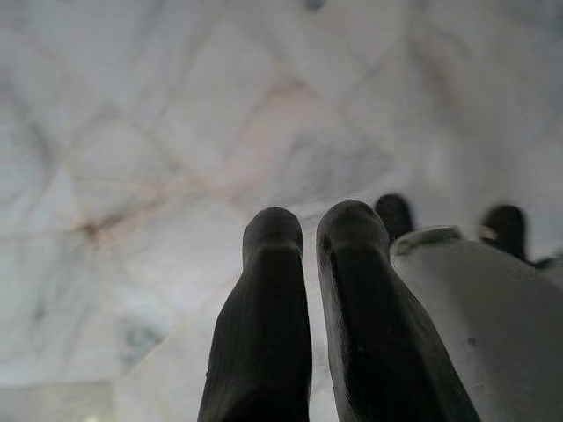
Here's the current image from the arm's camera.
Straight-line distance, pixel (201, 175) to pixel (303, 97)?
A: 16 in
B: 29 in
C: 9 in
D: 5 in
C: 9 in
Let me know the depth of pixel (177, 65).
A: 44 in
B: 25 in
B: 25 in
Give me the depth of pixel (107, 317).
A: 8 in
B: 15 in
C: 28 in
C: 28 in
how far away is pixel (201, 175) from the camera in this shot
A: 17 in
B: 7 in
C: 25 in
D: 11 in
C: 25 in
